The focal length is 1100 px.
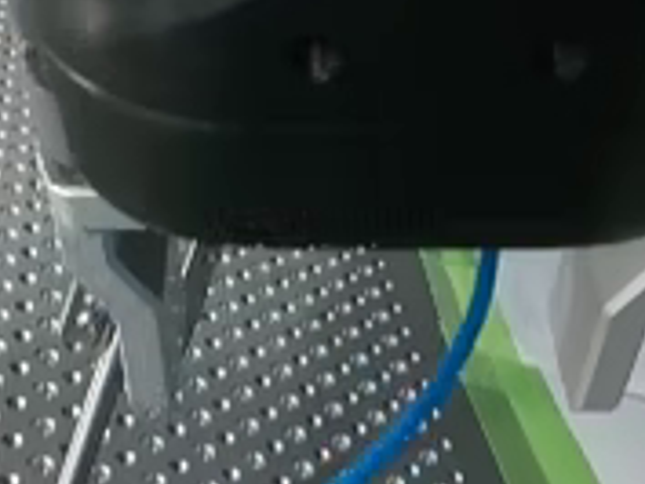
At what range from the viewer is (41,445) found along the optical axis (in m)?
0.381

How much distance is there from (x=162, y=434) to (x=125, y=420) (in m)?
0.015

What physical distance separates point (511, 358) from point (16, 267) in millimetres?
244

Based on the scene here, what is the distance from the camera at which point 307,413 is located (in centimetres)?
45.2

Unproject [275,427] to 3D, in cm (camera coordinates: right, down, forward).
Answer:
(-1.9, 7.4, 43.6)

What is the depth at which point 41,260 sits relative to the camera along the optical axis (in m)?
0.476

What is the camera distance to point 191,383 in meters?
0.441

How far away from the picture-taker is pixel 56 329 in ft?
1.437

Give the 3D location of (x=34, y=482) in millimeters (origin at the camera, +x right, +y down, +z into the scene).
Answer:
(-97, 81, 365)

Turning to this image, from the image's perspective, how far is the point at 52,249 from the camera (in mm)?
487

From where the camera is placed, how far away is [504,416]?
0.504 metres

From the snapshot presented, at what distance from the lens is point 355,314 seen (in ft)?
1.747

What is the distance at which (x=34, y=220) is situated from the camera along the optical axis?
501 millimetres

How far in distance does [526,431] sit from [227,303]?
0.148 metres

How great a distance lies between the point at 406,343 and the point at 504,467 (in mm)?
82

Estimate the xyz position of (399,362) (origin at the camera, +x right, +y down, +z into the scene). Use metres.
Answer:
(0.036, 0.056, 0.511)
